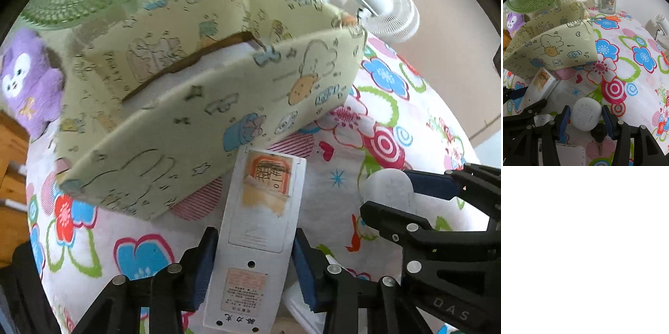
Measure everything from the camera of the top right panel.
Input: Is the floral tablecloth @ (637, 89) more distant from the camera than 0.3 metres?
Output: no
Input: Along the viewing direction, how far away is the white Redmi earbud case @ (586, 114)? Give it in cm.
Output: approximately 10 centimetres
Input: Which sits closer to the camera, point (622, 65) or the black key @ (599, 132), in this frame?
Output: the black key @ (599, 132)
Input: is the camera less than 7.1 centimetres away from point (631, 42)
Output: no
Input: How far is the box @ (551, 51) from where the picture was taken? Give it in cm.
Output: approximately 10 centimetres
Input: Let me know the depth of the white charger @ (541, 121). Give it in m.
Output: approximately 0.11 metres
